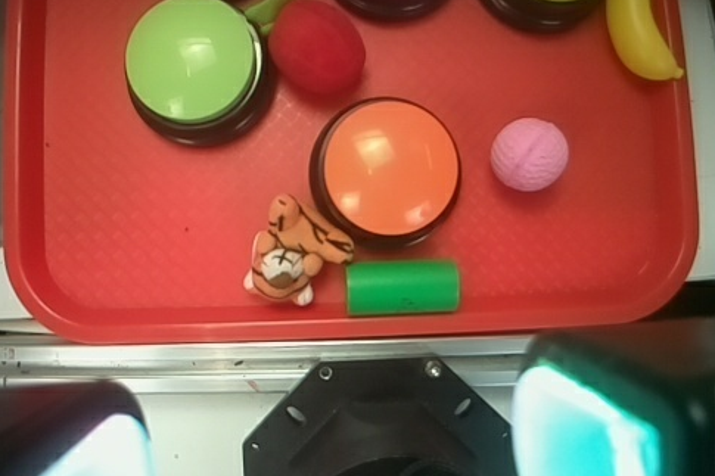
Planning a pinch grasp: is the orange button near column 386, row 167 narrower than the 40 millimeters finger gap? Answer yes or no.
No.
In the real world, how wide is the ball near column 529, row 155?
Side to side, the width of the ball near column 529, row 155 is about 41 millimeters.
